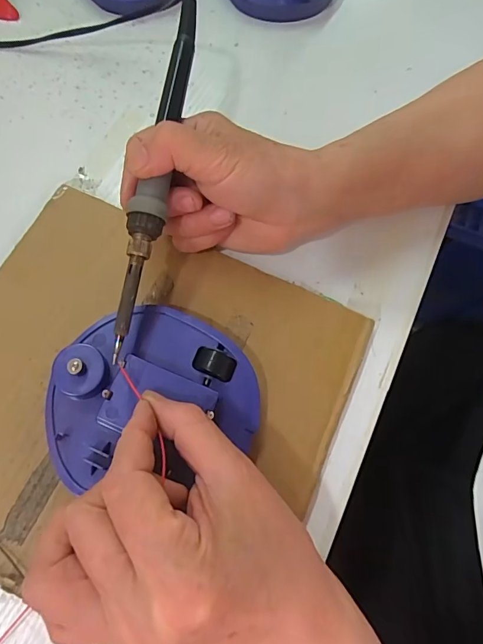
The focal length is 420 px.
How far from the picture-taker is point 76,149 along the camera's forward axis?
0.289m

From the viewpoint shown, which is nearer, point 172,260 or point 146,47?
point 172,260

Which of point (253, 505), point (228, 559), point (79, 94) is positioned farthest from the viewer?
point (79, 94)

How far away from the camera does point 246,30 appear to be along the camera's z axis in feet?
1.132

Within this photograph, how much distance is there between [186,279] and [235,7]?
0.876 feet

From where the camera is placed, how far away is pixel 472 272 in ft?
2.821

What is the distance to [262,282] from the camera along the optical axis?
0.269 meters

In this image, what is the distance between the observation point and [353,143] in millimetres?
245

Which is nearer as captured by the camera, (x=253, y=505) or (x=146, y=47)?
(x=253, y=505)

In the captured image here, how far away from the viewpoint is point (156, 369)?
218 mm

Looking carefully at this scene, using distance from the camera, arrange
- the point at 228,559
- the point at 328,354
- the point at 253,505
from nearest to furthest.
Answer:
the point at 228,559 → the point at 253,505 → the point at 328,354

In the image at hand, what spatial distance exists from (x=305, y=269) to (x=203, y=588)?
192 millimetres

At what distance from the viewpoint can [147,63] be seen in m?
0.321

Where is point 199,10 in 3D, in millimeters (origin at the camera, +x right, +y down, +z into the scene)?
(-37, -272, 341)

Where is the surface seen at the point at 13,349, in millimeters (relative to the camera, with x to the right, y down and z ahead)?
(-137, 16, 234)

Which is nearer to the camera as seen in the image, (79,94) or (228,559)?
(228,559)

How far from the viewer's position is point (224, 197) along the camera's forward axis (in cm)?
21.9

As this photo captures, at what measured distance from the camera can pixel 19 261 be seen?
9.84 inches

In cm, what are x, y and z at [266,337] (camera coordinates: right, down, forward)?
(1.3, 0.8, 25.6)

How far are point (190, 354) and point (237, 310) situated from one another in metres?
0.045

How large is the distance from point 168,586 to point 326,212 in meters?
0.195

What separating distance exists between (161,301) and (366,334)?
0.413 feet

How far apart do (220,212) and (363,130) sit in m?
0.102
